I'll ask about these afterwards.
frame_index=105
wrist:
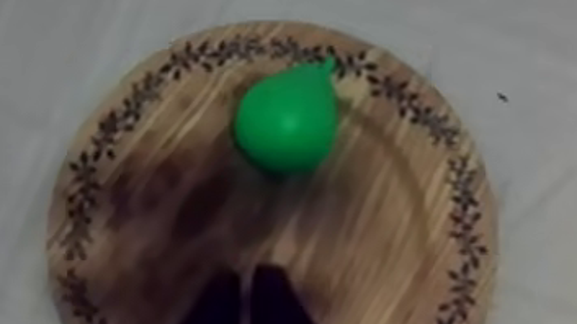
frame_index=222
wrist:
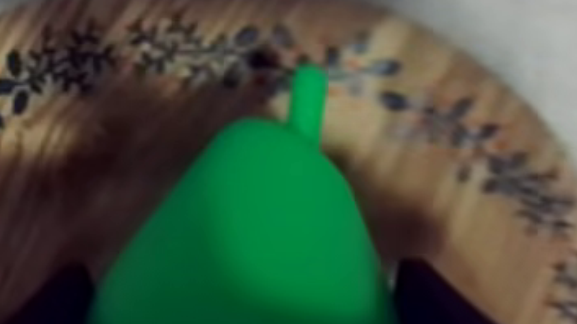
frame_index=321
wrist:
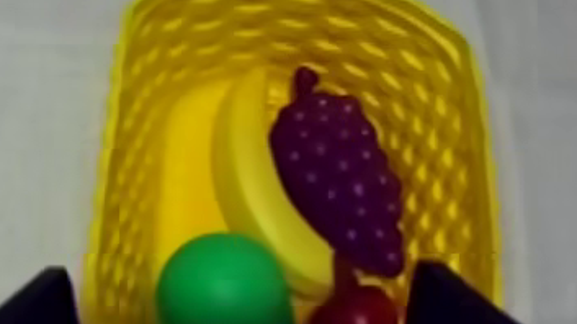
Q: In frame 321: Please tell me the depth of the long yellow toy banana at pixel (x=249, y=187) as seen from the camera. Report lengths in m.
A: 0.336m.
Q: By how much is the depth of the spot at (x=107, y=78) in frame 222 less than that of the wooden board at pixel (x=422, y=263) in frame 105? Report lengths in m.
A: 0.245m.
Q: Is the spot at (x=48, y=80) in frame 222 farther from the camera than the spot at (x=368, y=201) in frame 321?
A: Nope.
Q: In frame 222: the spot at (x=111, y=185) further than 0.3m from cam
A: Nope.
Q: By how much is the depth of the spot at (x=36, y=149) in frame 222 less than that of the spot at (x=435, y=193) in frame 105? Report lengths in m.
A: 0.249m.
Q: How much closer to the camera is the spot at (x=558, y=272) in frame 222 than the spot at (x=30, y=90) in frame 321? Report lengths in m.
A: 0.173m.
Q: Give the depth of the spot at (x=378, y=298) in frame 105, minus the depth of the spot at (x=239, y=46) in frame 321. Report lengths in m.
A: 0.055m.
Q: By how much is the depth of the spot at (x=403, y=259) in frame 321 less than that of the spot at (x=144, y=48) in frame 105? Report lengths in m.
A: 0.117m.
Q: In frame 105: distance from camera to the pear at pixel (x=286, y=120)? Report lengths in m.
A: 0.383m.
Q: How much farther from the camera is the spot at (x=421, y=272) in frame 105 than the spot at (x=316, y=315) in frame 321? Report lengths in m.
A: 0.083m.
